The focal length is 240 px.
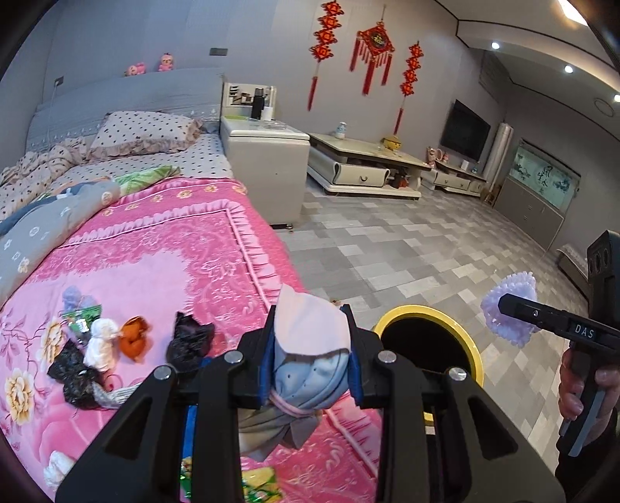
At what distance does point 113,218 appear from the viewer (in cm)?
49.0

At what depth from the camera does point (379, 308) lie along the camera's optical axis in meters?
1.105

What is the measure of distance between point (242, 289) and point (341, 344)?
31.8cm

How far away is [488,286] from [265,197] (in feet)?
5.661

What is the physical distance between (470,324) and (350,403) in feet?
4.038

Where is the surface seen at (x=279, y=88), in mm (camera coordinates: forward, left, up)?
(1903, 305, 1575)

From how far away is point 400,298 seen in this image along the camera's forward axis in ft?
3.905

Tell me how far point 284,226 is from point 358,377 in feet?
4.904

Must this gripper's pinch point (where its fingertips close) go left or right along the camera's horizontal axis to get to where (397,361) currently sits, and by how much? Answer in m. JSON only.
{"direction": "right", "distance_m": 0.030}

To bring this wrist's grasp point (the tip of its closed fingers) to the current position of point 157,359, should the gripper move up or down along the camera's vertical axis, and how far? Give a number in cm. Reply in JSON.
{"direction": "down", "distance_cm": 11.5}

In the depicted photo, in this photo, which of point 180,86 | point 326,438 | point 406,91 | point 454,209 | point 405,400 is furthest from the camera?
point 454,209

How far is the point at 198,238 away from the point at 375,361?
0.476 meters

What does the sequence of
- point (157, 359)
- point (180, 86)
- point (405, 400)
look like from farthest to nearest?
point (180, 86) → point (157, 359) → point (405, 400)

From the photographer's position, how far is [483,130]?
3246mm

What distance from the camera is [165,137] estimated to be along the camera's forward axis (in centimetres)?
114.3

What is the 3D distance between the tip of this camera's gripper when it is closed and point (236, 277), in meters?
0.300

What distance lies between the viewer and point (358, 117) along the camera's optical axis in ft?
7.903

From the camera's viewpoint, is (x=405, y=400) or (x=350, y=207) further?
(x=350, y=207)

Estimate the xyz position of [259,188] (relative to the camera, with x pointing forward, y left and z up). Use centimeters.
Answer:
(126.7, 28.8, 35.0)

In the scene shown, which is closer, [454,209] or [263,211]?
[263,211]

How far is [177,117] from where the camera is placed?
128.2cm

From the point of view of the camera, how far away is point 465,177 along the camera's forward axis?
344.2cm

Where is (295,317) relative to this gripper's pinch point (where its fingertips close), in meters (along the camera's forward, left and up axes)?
(-0.029, 0.007, 0.006)

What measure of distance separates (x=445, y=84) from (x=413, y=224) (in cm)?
249.9

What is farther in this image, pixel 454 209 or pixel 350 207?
pixel 454 209

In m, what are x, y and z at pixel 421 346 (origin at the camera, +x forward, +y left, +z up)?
(0.501, -0.268, -0.230)

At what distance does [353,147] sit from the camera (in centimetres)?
202.4
